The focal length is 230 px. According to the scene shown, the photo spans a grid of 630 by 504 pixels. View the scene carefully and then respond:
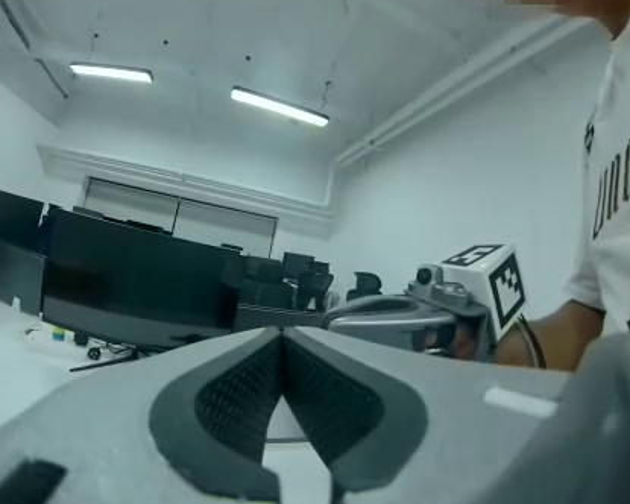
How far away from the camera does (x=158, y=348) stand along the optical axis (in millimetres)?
592

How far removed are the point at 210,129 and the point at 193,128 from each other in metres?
0.283

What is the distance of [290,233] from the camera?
4086mm

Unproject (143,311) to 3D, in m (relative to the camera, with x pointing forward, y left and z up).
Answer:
(0.565, 0.495, -0.195)

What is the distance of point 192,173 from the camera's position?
3044 mm

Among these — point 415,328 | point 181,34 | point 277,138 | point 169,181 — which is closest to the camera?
point 415,328

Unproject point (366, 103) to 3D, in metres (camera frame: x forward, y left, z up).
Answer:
(2.802, -0.782, 2.031)

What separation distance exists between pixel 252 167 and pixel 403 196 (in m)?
2.330

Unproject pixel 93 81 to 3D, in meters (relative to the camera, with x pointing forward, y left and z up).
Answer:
(2.068, 3.630, 2.753)

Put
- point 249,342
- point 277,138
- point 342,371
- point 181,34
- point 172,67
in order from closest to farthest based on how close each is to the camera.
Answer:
point 342,371 → point 249,342 → point 181,34 → point 172,67 → point 277,138

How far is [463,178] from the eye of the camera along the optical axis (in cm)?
200.6

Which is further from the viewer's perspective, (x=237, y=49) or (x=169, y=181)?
(x=169, y=181)

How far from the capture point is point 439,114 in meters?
2.222

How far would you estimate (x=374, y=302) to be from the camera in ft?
0.737

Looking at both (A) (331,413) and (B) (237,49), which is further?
(B) (237,49)

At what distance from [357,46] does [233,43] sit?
4.746 feet

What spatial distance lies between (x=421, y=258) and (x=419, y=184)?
84.6 cm

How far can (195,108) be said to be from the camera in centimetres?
296.2

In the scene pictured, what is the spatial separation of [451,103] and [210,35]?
2.860 metres

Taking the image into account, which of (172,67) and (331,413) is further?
(172,67)

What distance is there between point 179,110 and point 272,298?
345.0 cm

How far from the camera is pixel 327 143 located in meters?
3.774

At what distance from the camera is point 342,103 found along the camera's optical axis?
2870 mm
